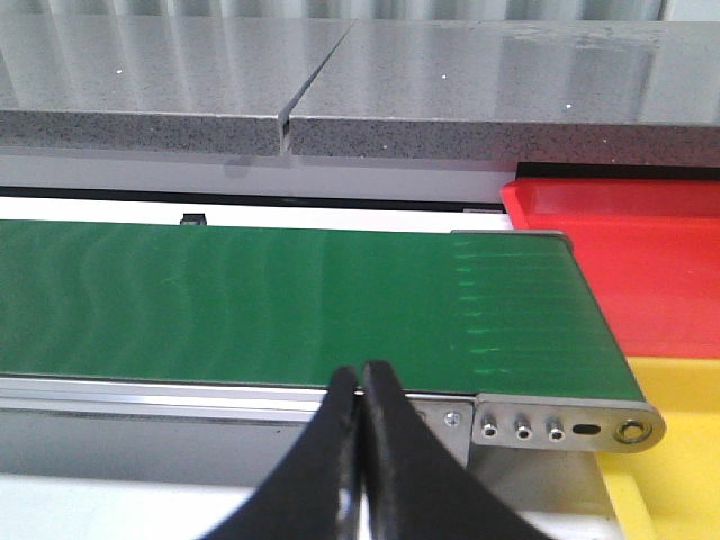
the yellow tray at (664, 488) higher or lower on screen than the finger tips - Lower.
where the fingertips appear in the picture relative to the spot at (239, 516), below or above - Above.
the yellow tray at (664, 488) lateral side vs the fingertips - Right.
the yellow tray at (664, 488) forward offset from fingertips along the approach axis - 126 millimeters.
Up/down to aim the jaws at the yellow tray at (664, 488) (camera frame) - Down.
